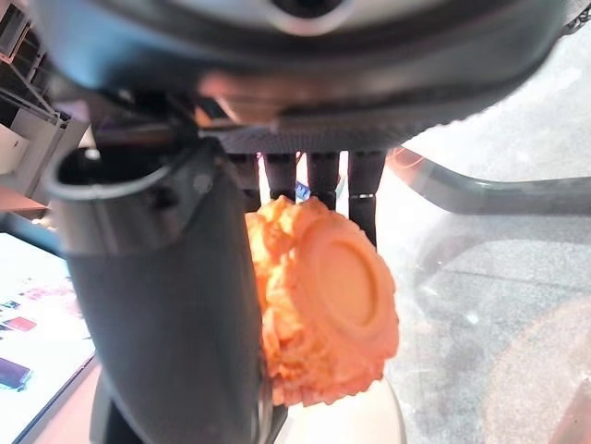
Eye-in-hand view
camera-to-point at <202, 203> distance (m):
0.050
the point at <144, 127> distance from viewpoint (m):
0.047
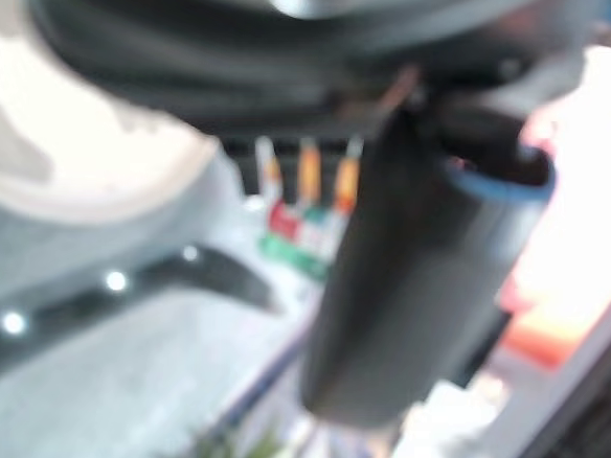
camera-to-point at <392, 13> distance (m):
0.037
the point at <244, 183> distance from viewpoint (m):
0.167
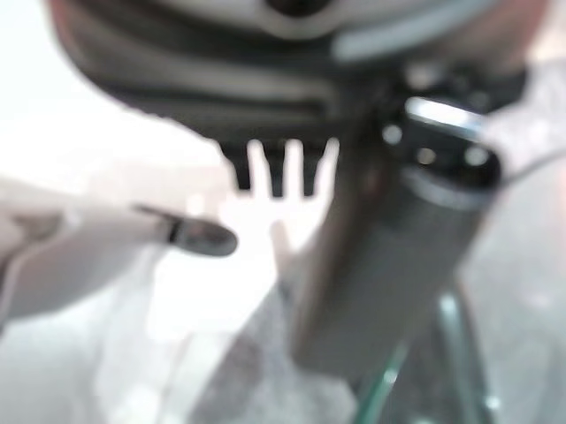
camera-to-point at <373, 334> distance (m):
0.075
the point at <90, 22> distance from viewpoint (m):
0.041
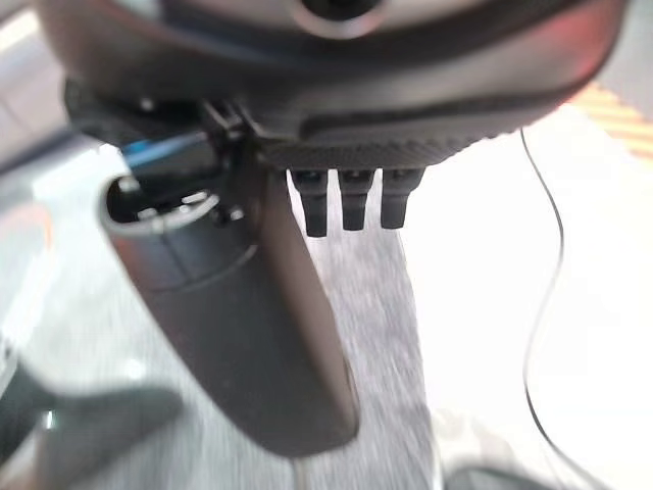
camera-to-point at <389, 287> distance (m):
0.397
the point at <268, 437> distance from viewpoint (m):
0.089
